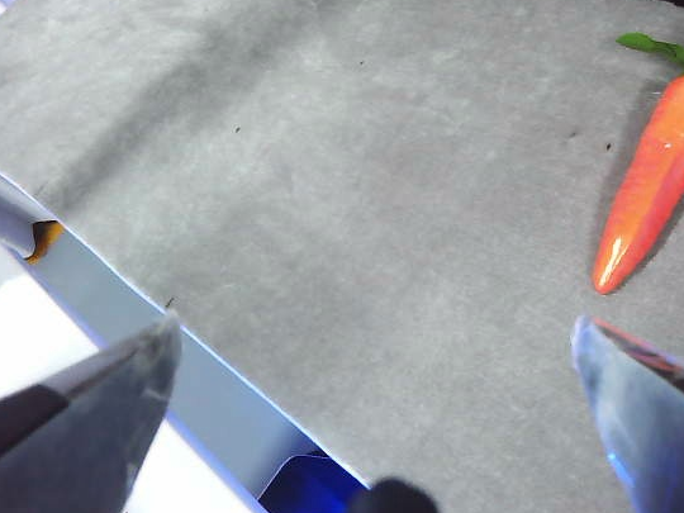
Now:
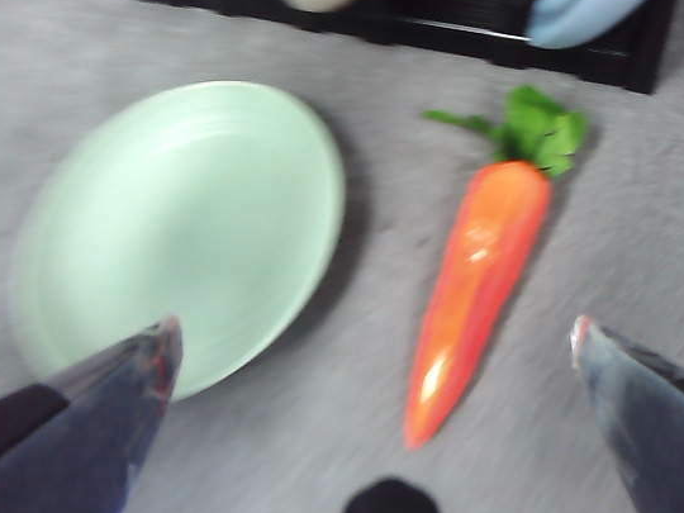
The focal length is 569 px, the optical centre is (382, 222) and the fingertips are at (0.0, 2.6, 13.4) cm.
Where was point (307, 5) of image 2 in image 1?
out of view
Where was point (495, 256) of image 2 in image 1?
[683, 152]
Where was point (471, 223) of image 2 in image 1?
[664, 122]
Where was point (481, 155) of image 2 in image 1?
[665, 79]
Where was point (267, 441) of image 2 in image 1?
[467, 286]
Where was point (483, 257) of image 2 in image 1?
[672, 152]
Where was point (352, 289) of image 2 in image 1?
[541, 180]
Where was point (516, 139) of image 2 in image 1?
out of view
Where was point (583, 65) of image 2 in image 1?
out of view
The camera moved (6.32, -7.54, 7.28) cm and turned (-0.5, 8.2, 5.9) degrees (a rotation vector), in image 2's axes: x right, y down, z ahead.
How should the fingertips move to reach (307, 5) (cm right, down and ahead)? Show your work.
Same point in image 1: out of view, so can't triangulate
Estimated depth ~ 34.2 cm
Right of the camera = (x - centre x) * depth / focal length = (307 - 382) * 34.2 / 569 = -4.5 cm
Down from the camera = (y - centre y) * depth / focal length = (5 - 222) * 34.2 / 569 = -13.0 cm
From the fingertips = (right, down, depth) - fingertips = (-4.5, -13.0, 34.2) - (0.0, 2.6, 13.4) = (-4.5, -15.6, 20.8) cm
Is that point where the fingertips would close? no
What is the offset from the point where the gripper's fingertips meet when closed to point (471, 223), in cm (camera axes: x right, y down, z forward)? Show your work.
Same point in image 1: (664, 122)
Lens distortion: small
Without the rotation = (664, 122) rotated by (0.5, -8.2, -5.9) degrees = (558, 100)
Parallax in y = 100 - 223 = -123 px
Pixels from centre = 100 - 222 = -122 px
Depth = (focal length * move down - pixels from centre * move ahead) / parallax = (569 * (-7.54) - (-122) * 7.28) / (-123) = (-4290.26 - (-888.16)) / (-123) = -3402.1 / (-123) = 27.7 cm
Right of the camera = (x - centre x) * depth / focal length = (471 - 382) * 27.7 / 569 = 4.3 cm
Down from the camera = (y - centre y) * depth / focal length = (223 - 222) * 27.7 / 569 = 0.0 cm
From the fingertips = (right, down, depth) - fingertips = (4.3, 0.0, 27.7) - (0.0, 2.6, 13.4) = (4.3, -2.6, 14.3) cm
Is that point where the fingertips would close? no
